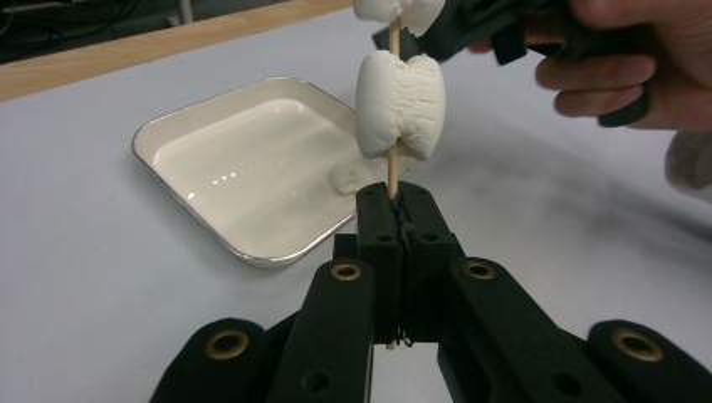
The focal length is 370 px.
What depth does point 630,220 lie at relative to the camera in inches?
11.06

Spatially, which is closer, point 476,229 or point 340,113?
point 476,229

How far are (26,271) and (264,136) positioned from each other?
0.163 m

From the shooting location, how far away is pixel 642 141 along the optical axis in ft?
1.195

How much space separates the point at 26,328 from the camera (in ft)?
0.550

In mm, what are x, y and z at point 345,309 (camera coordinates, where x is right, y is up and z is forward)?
(-2, -18, 61)

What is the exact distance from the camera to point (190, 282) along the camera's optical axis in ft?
0.638

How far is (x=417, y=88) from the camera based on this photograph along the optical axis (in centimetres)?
10.2

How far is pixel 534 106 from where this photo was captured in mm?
382

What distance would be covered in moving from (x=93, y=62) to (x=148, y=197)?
225mm

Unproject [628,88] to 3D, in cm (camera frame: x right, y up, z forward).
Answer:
(14.7, 6.1, 19.4)

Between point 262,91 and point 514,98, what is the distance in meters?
0.261

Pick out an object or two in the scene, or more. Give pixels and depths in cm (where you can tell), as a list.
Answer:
- white marshmallow (398, 104): 10.1 cm
- thin wooden skewer (390, 165)
- tray (192, 209): 20.4 cm

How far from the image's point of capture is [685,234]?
27.9 centimetres

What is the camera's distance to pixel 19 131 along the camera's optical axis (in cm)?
25.1

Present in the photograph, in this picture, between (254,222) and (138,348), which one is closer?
(138,348)

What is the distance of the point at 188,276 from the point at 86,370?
58 millimetres

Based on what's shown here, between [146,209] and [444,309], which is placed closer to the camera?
[444,309]
